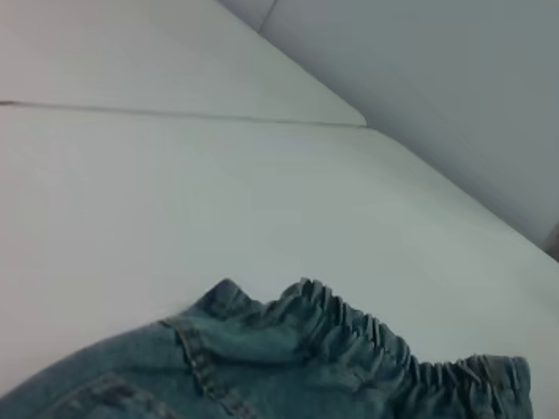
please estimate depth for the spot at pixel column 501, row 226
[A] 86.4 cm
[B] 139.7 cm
[A] 86.4 cm
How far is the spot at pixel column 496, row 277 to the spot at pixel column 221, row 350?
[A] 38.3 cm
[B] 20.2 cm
[A] 38.3 cm
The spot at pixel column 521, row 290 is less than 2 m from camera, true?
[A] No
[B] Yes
[B] Yes
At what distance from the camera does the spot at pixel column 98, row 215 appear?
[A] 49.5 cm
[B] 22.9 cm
[A] 49.5 cm
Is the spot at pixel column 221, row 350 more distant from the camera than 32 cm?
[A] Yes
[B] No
[A] Yes
